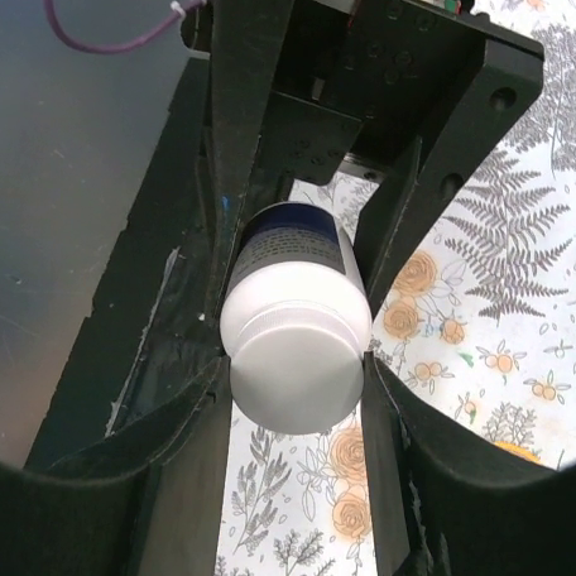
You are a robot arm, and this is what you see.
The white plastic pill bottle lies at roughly 5 in from the camera.
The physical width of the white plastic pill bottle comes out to 2 in.
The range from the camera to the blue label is 7 in.
